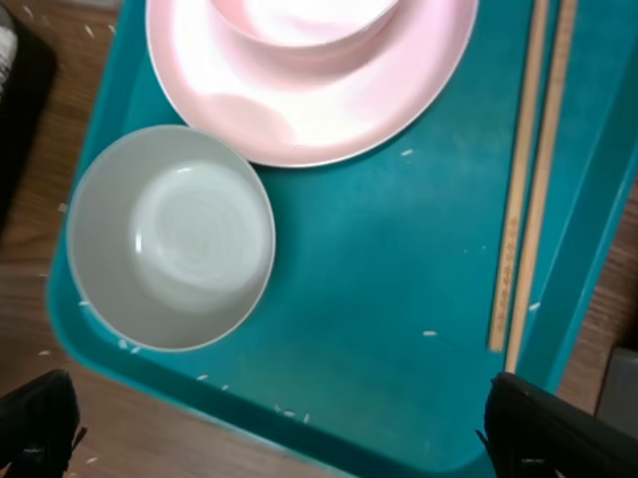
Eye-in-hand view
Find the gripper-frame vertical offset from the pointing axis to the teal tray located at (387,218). down 2.3 cm
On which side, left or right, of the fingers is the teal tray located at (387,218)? right
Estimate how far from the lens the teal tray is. 25.0 cm
